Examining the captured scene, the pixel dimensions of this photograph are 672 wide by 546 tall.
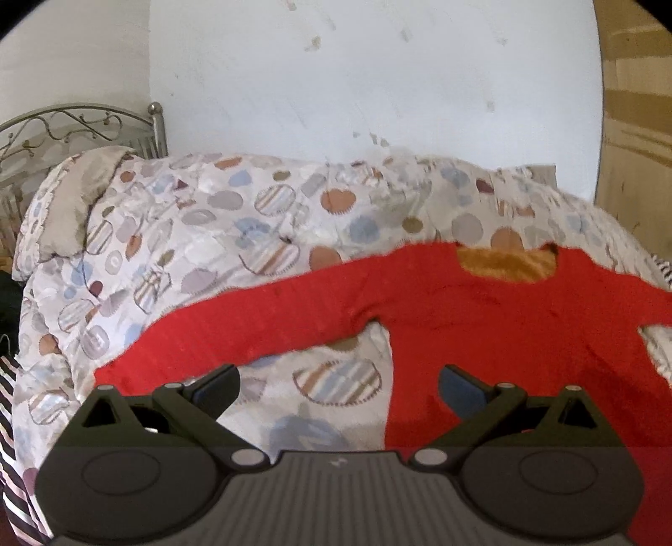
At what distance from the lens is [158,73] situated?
1.17 meters

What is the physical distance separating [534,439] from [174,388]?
0.351 ft

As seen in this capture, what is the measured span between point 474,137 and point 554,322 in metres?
1.14

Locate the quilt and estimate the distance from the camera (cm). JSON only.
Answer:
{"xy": [200, 236], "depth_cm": 44.1}

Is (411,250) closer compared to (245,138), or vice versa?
(411,250)

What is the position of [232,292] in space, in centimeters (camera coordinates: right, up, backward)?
(-13.7, -0.1, -38.4)

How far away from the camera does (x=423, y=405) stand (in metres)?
0.24

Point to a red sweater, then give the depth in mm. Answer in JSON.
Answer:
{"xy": [483, 310], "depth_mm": 327}

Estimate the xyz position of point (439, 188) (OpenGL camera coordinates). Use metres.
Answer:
(0.180, 0.186, -0.523)

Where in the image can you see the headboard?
[63,129]

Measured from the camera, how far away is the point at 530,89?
3.109 feet

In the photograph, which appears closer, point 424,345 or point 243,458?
point 243,458

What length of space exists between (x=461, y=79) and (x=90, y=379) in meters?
1.50

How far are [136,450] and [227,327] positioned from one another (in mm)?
296

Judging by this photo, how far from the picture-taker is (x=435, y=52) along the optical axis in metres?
0.97

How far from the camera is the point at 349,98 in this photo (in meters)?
1.16

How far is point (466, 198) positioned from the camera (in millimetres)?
516

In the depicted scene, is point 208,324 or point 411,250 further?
point 411,250

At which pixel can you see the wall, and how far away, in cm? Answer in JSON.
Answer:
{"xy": [357, 84], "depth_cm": 111.9}

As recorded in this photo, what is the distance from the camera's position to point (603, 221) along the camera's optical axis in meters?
0.50

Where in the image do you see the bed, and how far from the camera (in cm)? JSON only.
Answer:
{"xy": [209, 217], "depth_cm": 48.1}

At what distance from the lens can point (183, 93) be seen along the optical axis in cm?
123.1
